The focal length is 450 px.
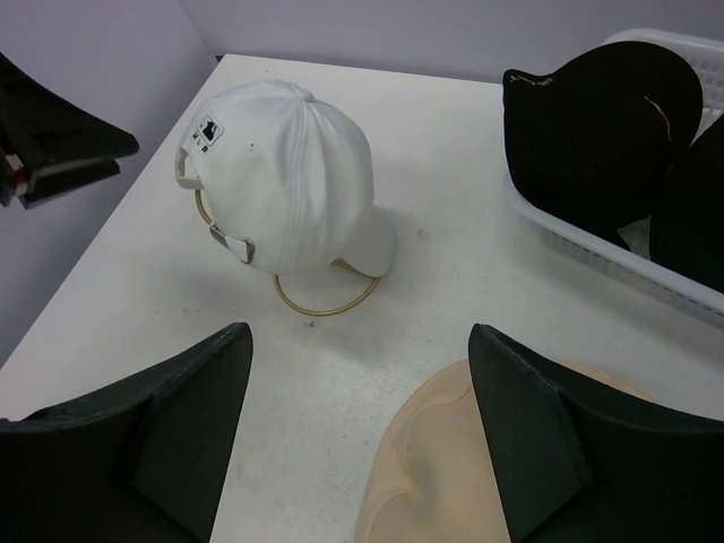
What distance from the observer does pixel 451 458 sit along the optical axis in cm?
20.2

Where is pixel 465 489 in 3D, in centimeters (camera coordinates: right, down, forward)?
(4.5, 9.4, 19.0)

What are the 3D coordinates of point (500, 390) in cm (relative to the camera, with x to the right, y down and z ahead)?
(3.6, 3.1, 11.2)

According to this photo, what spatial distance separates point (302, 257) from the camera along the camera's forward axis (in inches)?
15.44

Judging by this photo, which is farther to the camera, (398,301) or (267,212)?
(398,301)

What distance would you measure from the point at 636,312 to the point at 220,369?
44.9cm

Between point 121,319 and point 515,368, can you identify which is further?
point 121,319

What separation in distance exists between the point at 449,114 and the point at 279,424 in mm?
458

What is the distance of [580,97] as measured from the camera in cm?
40.0

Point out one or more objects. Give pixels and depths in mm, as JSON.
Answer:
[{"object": "tan hat", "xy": [430, 475], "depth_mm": 205}, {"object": "basket", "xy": [589, 244], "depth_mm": 377}]

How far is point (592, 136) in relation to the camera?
1.207 ft

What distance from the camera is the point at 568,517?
0.076m

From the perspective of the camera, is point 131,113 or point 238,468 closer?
point 238,468

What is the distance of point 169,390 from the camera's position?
89mm

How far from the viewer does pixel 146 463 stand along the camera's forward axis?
0.262 feet

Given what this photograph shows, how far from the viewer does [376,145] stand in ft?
2.050

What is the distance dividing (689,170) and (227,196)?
1.410 ft

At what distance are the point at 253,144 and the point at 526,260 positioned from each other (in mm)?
318
